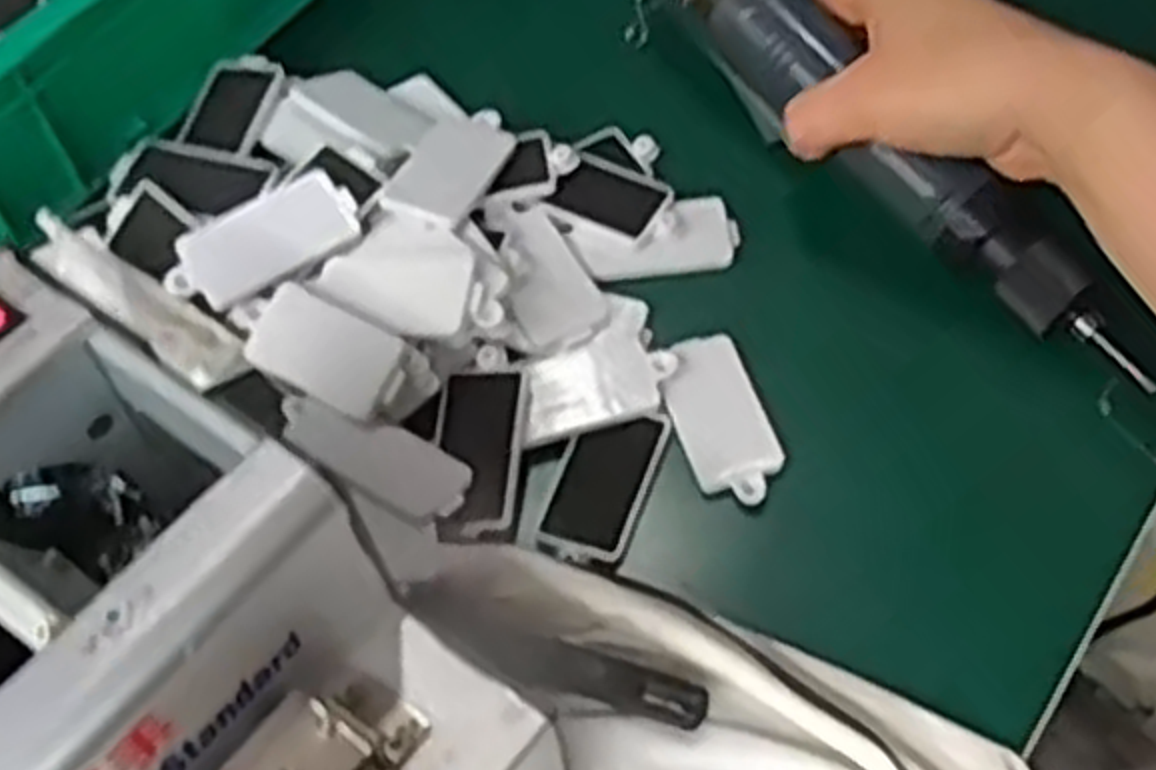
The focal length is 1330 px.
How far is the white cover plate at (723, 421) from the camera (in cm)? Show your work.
Edges: (685, 340), (757, 507)
Actual size ≈ 6.6 cm
Size in pixels = sqrt((757 - 685)^2 + (507 - 340)^2) = 182 px
Distance from the camera = focal length * actual size / size in pixels = 1330 * 6.6 / 182 = 48.2 cm
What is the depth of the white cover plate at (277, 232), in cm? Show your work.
Edges: (182, 285), (352, 197)
Actual size ≈ 7.1 cm
Size in pixels = sqrt((352 - 182)^2 + (285 - 197)^2) = 191 px
Distance from the camera = focal length * actual size / size in pixels = 1330 * 7.1 / 191 = 49.4 cm
